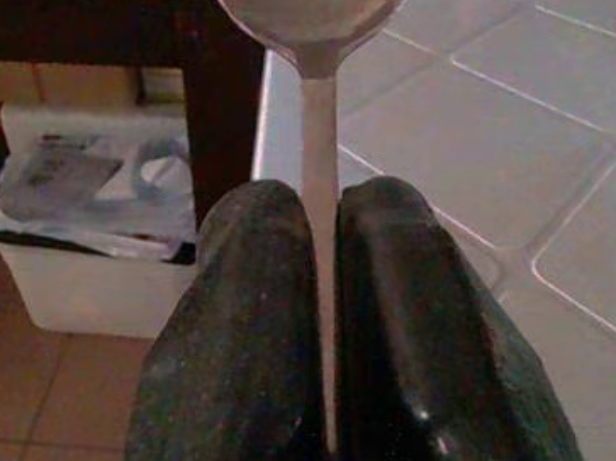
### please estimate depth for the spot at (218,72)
approx. 21.6 inches

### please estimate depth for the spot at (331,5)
approx. 4.5 inches

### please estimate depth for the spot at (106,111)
approx. 42.1 inches

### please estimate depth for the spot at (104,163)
approx. 40.5 inches

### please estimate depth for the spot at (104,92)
approx. 42.1 inches

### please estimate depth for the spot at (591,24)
approx. 15.9 inches

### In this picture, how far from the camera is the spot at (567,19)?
approx. 16.1 inches

